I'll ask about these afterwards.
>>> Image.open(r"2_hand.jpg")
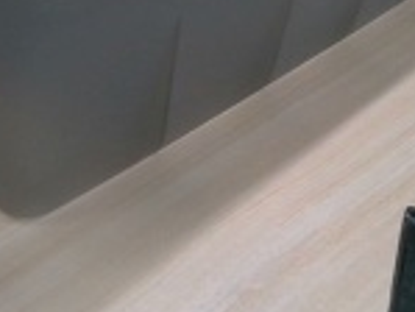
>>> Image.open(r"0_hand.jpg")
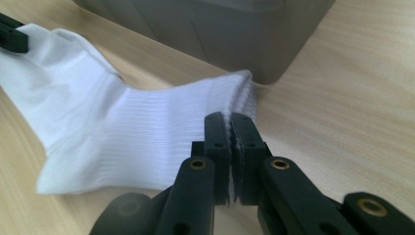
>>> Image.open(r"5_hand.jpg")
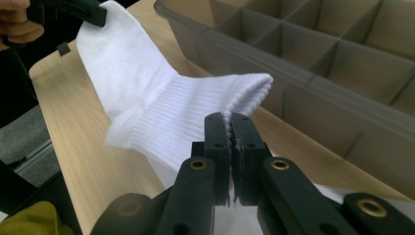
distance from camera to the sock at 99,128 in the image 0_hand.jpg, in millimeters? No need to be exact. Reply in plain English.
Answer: The sock at 99,128 in the image 0_hand.jpg sits about 156 mm away.
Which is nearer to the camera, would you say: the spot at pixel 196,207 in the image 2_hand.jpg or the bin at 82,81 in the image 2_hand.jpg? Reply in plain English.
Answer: The bin at 82,81 in the image 2_hand.jpg sits closer.
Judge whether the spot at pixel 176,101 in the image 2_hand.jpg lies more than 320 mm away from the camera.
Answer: no
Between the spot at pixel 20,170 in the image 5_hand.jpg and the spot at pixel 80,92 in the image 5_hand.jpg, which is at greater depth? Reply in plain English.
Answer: The spot at pixel 20,170 in the image 5_hand.jpg, by depth.
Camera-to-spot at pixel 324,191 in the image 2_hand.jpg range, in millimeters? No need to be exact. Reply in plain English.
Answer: The camera is 198 mm from the spot at pixel 324,191 in the image 2_hand.jpg.
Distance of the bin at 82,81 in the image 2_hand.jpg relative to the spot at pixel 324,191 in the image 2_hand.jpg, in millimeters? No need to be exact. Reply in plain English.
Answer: It comes to 88 mm.
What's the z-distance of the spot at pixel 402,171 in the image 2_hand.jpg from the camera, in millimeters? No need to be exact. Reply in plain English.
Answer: That's 211 mm.
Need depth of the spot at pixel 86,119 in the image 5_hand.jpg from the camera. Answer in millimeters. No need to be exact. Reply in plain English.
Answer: 276 mm, roughly.
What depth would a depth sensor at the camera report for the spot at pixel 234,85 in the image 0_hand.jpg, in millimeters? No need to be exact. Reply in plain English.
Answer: I'd estimate 106 mm.
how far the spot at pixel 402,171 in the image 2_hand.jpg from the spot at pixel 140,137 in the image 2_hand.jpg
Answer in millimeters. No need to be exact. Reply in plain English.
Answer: Straight line: 88 mm.
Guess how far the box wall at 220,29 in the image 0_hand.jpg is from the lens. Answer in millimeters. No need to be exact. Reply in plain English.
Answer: The depth is 122 mm.
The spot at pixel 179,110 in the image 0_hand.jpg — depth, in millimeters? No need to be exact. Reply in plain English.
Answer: Around 133 mm.
